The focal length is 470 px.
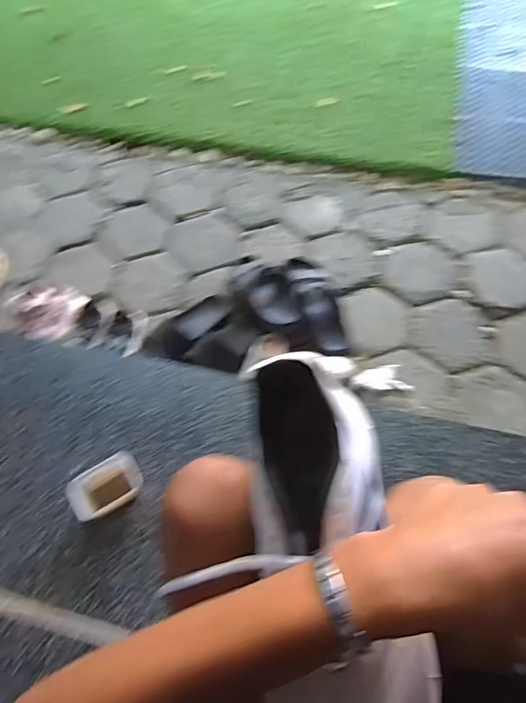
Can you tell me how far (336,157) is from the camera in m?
1.555

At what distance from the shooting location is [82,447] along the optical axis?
897mm

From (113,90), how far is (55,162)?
356 millimetres

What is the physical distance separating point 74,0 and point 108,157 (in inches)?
35.61

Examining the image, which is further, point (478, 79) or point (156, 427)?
point (478, 79)

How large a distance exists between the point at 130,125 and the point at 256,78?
0.464 meters

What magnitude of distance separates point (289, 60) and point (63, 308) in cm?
124.4

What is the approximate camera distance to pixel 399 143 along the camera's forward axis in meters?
1.562

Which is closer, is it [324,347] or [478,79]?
[324,347]

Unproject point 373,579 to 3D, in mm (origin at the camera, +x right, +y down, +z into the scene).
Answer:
(56, 116, 228)

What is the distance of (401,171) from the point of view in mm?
1497

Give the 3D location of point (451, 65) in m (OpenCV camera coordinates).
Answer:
(0.639, -0.962, 1.694)

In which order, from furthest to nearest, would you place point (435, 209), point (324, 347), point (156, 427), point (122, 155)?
point (122, 155), point (435, 209), point (324, 347), point (156, 427)

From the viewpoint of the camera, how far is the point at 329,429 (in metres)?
0.315

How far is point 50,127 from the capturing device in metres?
1.644

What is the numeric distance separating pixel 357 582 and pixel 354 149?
1.563 m

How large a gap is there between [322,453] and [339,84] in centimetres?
174.5

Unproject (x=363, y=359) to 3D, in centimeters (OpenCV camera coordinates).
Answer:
(24.3, 2.4, 113.8)

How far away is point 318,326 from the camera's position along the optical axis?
1142 mm

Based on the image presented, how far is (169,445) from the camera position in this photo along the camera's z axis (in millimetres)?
857

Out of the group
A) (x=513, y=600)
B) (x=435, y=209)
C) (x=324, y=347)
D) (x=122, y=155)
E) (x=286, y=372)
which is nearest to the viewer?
(x=513, y=600)

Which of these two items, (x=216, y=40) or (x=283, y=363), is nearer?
(x=283, y=363)

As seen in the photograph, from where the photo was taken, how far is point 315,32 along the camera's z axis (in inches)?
71.65
